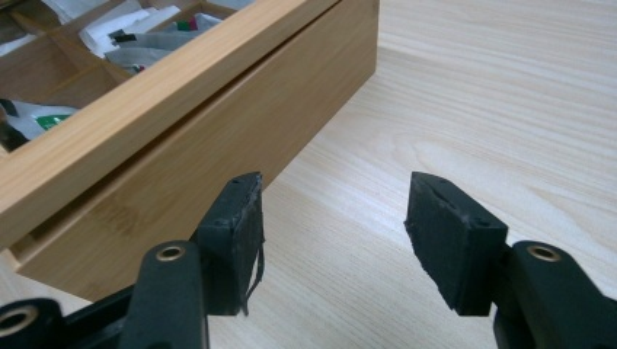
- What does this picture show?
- A black two-jawed gripper is held over a pale surface beside a wooden box with compartments holding small packets.
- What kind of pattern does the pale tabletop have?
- It has a light wood-grain pattern of fine streaks.
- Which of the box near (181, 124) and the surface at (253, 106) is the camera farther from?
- Farther: the surface at (253, 106)
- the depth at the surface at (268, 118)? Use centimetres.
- The surface at (268, 118) sits about 16.9 centimeters away.
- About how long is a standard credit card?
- A standard credit card is about 8.6 centimetres long.
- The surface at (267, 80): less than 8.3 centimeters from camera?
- no
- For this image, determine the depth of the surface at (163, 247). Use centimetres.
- Close to 6.7 centimeters.
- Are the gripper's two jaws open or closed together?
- The two jaws are open, with a gap between them.
